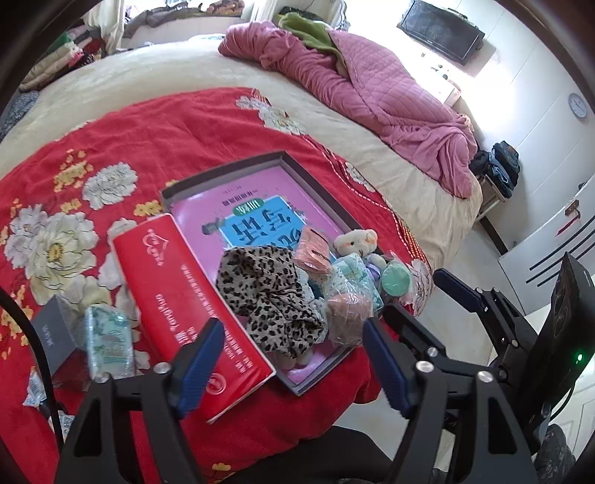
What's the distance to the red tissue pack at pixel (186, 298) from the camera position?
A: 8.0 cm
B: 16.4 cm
B: 16.4 cm
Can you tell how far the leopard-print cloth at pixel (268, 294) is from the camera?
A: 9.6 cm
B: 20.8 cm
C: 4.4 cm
B: 20.8 cm
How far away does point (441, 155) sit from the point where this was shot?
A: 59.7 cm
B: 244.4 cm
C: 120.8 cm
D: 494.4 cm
A: 59.7 cm
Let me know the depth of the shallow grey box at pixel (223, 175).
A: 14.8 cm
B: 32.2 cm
B: 32.2 cm
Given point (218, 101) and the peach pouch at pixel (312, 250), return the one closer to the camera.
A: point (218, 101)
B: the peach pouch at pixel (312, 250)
B: the peach pouch at pixel (312, 250)
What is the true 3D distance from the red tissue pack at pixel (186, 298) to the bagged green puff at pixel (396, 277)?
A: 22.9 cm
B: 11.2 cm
A: 22.9 cm
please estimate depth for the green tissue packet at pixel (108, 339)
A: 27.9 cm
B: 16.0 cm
B: 16.0 cm
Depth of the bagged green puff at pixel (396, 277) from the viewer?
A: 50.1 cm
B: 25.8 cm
B: 25.8 cm
